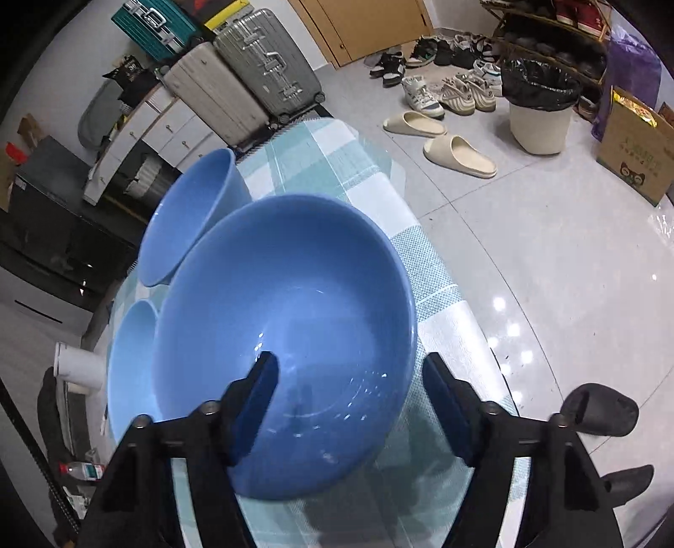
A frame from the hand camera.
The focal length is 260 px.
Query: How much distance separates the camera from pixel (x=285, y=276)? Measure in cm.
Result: 19.2 centimeters
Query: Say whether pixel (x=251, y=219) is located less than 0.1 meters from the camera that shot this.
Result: No
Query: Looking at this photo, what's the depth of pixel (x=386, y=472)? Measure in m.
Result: 0.152 meters
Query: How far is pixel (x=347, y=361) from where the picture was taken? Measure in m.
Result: 0.167 meters
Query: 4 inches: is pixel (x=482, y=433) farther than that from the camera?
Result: No
